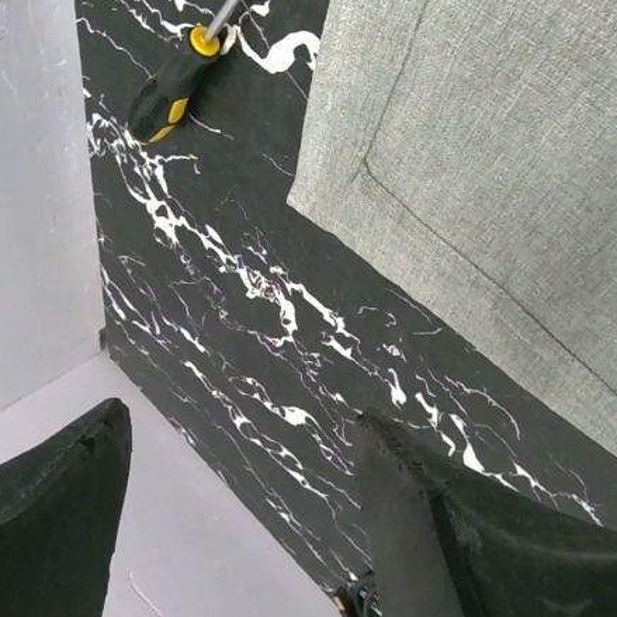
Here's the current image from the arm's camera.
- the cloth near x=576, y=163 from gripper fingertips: 132 mm.
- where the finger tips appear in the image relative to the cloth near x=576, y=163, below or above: Below.
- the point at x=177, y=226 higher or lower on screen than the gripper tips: Higher.
